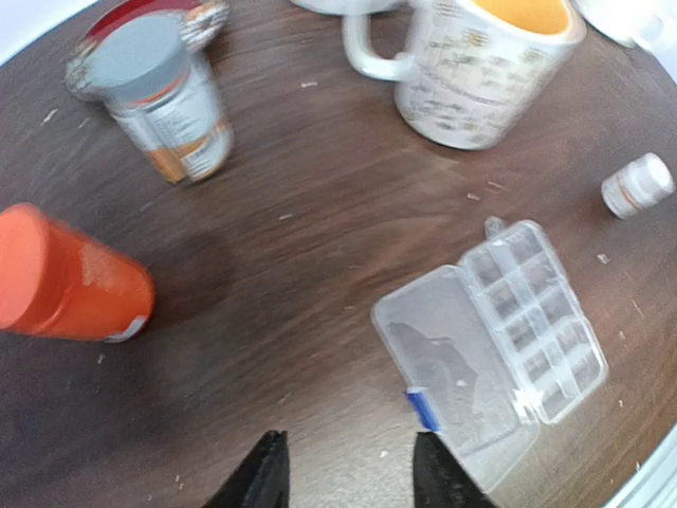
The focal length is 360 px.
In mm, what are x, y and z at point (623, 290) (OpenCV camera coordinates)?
(227, 21, 233)

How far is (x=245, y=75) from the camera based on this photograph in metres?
0.253

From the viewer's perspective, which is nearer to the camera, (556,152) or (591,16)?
(556,152)

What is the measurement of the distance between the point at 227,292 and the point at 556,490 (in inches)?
10.69

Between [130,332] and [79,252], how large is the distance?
2.89 inches

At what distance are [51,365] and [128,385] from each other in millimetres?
72

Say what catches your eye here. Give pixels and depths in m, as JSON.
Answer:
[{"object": "orange bottle", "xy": [63, 280], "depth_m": 0.117}]

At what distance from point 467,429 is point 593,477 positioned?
12.9 cm

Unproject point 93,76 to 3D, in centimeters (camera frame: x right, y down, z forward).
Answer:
(-12.1, -9.0, 12.4)

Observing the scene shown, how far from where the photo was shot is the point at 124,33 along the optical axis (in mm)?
131

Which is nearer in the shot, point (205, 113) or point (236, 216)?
point (205, 113)

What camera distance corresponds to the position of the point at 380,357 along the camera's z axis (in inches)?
8.27

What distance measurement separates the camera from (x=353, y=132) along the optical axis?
0.805 feet

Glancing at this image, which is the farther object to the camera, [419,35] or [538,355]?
[538,355]

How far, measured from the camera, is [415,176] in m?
0.240

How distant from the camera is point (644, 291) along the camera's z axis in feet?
0.770

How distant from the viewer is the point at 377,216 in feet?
0.759

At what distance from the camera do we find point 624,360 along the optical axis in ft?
0.720
